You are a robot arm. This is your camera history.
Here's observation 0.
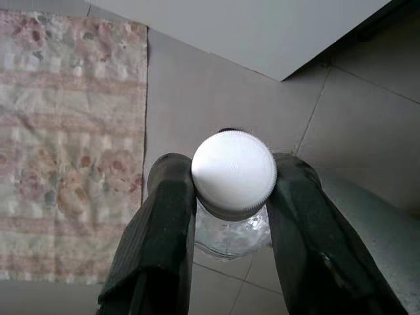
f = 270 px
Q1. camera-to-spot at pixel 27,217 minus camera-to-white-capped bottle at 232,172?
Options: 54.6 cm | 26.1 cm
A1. 54.6 cm

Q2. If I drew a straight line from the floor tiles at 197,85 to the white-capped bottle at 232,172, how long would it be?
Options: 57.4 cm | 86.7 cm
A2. 57.4 cm

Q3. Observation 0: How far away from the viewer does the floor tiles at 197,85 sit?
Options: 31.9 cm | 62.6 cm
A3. 62.6 cm

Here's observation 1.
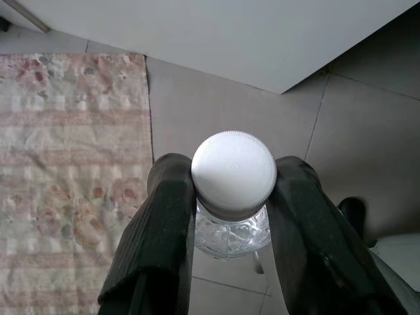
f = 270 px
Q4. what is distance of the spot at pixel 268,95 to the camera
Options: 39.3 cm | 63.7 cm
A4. 63.7 cm

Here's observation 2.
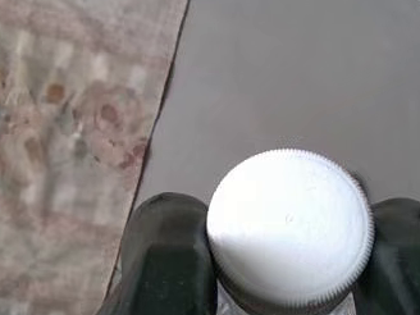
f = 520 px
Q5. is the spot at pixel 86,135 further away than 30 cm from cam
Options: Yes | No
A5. Yes

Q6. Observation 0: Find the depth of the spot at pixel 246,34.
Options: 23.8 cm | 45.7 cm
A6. 45.7 cm

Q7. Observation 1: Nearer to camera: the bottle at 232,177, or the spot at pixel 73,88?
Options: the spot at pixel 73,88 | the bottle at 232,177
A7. the bottle at 232,177

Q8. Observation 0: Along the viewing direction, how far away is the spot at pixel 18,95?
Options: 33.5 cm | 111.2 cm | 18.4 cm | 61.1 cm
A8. 61.1 cm

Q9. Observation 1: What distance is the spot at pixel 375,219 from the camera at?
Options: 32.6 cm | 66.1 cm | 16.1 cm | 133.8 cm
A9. 66.1 cm

